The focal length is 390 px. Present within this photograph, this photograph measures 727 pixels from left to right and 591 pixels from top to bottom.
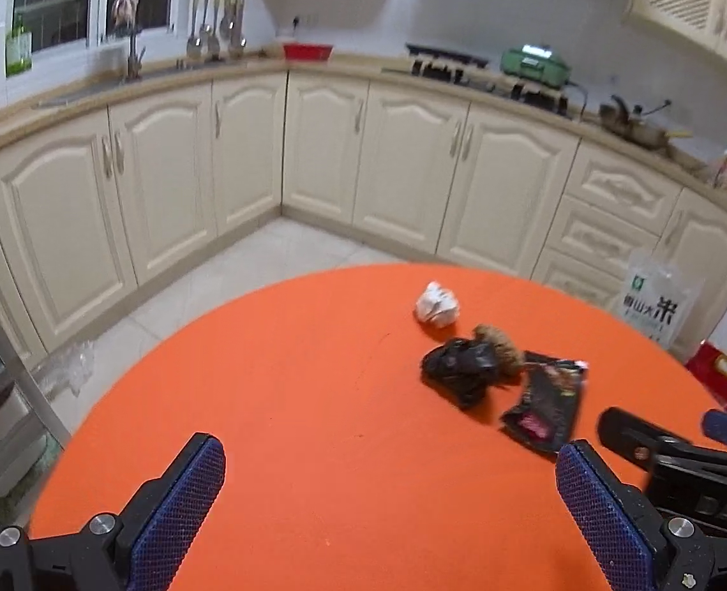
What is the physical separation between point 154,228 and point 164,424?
1.282 metres

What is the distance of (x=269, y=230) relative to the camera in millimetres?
1964

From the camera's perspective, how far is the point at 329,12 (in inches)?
78.24

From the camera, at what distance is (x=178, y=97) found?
123.4 cm

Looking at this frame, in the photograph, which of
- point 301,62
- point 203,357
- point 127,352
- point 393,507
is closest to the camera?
point 393,507

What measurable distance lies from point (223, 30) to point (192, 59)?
0.851 feet

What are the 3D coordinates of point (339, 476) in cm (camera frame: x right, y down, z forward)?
(-2.1, 14.1, 29.8)

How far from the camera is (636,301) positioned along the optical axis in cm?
131.9

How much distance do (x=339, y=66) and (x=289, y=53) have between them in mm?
488

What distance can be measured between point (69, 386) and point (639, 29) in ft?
8.898

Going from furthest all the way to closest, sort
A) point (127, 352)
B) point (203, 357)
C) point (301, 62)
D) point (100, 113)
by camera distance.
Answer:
point (301, 62)
point (127, 352)
point (100, 113)
point (203, 357)

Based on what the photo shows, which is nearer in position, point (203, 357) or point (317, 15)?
point (203, 357)

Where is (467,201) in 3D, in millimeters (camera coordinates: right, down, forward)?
(429, -395, 1642)

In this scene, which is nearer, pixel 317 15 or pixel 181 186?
pixel 181 186

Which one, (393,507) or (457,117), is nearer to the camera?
(393,507)

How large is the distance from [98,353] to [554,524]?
147.7 centimetres

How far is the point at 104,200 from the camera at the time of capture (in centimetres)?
113.3

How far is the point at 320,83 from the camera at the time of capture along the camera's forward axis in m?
1.704

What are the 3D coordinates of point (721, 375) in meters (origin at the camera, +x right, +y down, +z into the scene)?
(1.163, 0.239, 0.932)

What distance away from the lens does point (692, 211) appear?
3.678ft

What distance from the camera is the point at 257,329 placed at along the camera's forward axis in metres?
0.421

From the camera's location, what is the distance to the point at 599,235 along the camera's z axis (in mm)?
1382

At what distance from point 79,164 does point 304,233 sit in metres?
1.140
